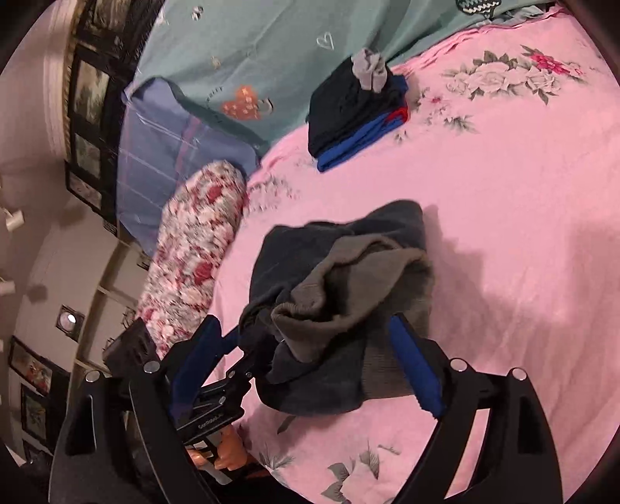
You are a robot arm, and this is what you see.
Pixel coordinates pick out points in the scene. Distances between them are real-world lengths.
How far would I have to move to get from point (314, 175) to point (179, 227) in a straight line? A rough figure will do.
60 centimetres

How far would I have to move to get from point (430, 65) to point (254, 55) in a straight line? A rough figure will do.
44 centimetres

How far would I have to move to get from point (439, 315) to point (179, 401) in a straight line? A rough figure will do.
19 centimetres

